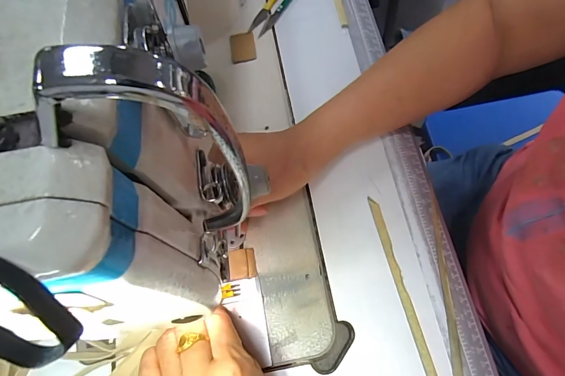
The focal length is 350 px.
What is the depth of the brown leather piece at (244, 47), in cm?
37.1
